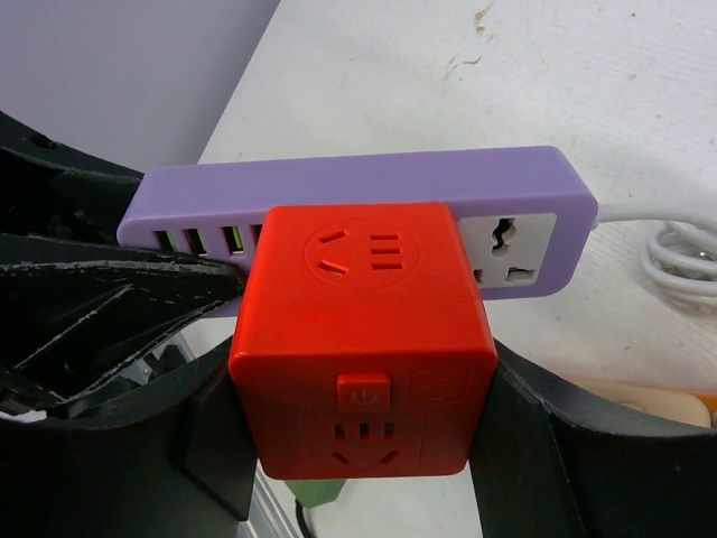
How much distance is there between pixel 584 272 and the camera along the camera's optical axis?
0.292 meters

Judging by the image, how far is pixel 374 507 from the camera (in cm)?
35.8

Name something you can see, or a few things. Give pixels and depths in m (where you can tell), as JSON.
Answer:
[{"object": "white coiled cable", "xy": [683, 252]}, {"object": "red cube-shaped plastic plug", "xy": [361, 336], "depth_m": 0.096}]

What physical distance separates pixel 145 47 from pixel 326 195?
0.522 meters

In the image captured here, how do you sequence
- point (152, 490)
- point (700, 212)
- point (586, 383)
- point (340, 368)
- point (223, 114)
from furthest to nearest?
point (223, 114)
point (700, 212)
point (586, 383)
point (340, 368)
point (152, 490)

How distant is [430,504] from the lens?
331mm

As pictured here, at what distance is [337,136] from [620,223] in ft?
0.917

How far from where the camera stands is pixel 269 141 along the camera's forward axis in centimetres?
52.0

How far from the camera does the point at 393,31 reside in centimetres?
42.9

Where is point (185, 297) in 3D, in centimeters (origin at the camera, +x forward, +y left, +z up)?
(14.9, 6.2, -0.7)

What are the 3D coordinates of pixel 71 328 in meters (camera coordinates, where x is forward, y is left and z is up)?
(0.146, 0.100, -0.018)

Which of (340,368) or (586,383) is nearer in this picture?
(340,368)

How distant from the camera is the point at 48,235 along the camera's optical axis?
172 millimetres

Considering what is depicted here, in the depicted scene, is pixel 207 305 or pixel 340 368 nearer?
pixel 340 368

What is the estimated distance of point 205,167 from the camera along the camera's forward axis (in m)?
0.154

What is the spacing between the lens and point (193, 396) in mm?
83

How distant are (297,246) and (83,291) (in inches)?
3.04

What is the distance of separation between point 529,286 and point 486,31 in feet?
0.970
